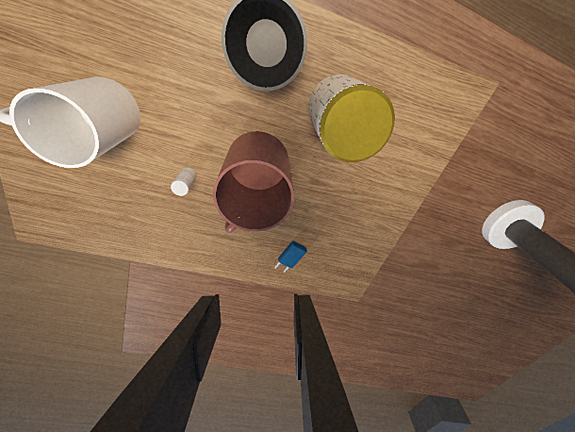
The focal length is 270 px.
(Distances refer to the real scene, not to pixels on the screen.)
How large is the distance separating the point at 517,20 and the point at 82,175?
1.55 m

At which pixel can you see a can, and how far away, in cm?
(351, 117), 25.9 cm

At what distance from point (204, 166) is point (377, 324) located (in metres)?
0.50

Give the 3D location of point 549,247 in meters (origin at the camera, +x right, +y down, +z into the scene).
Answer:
(0.376, 0.046, 0.387)

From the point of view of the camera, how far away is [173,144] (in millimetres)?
375

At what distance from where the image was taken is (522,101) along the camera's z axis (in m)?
0.37

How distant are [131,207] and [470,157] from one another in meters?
0.52

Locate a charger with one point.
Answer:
(291, 255)

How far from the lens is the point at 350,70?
33.7cm

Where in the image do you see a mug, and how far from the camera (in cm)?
(254,184), 40.8 cm

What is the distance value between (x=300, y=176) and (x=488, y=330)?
0.62m

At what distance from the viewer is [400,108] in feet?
1.19

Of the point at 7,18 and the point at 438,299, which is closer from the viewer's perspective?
the point at 7,18

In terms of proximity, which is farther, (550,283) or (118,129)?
(550,283)

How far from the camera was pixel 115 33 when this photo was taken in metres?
0.31

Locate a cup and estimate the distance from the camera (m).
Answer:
(264, 41), 0.314 m

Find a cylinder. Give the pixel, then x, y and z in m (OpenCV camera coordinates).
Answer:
(183,181), at (-0.135, -0.044, 0.356)

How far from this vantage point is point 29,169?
38.4 centimetres

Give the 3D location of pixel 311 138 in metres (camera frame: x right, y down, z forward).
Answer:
(0.033, -0.108, 0.379)

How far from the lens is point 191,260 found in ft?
1.59

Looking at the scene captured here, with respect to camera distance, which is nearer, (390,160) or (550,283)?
(390,160)

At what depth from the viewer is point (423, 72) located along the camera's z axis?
342 mm
